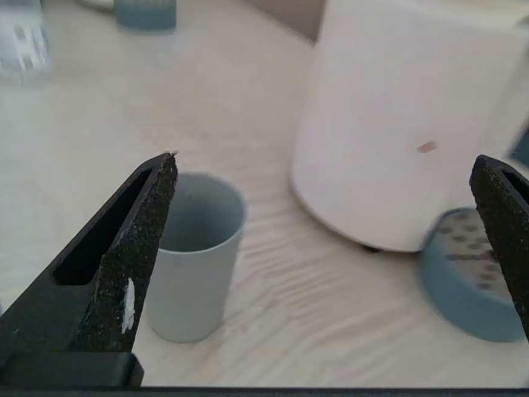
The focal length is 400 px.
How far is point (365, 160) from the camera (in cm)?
35.4
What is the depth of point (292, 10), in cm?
137.0
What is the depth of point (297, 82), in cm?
72.2
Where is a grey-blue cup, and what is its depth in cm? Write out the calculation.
Location: (206, 216)
Edge pixels: (177, 342), (214, 176)
Apparent size = sqrt((214 - 177)^2 + (342 - 176)^2) = 170 px
Real size ≈ 12.5 cm
Distance = focal length * real size / apparent size = 400 * 12.5 / 170 = 29.4 cm
